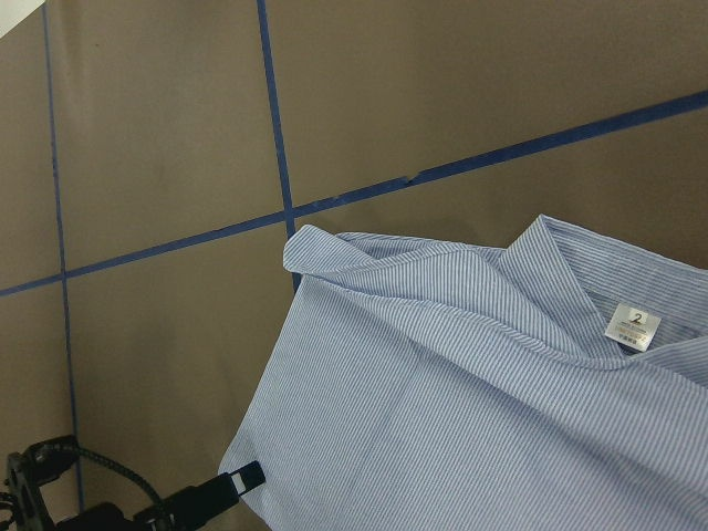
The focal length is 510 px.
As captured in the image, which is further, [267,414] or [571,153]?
[267,414]

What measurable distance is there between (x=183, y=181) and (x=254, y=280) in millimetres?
152

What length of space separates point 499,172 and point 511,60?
82 millimetres

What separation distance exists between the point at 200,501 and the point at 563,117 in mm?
403

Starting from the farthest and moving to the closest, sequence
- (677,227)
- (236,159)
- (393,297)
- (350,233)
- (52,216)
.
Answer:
(52,216) → (236,159) → (350,233) → (393,297) → (677,227)

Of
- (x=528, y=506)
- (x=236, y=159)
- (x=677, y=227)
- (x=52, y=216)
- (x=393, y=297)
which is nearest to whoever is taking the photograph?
(x=677, y=227)

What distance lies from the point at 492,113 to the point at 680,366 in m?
0.21

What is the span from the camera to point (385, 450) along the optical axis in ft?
1.35

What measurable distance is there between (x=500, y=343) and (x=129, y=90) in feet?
1.74

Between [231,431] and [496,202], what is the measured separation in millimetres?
345

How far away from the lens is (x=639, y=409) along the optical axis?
327 mm

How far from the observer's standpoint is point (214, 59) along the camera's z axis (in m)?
0.54

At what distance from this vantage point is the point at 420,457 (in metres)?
0.39

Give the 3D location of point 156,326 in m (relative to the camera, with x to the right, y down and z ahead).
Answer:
(-0.228, 0.072, 0.587)

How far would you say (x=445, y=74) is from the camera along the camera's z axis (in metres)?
0.40

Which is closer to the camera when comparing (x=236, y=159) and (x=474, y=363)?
(x=474, y=363)

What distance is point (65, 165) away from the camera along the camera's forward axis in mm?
695

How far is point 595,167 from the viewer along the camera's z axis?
1.136ft

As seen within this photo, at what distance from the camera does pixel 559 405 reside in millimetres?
339

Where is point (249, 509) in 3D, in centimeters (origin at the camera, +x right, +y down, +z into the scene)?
(-10.5, 24.2, 50.5)

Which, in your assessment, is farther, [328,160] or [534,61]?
[328,160]

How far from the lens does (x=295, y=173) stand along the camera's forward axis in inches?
19.00

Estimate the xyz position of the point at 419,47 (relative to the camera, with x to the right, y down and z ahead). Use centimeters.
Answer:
(5.2, -17.7, 41.6)
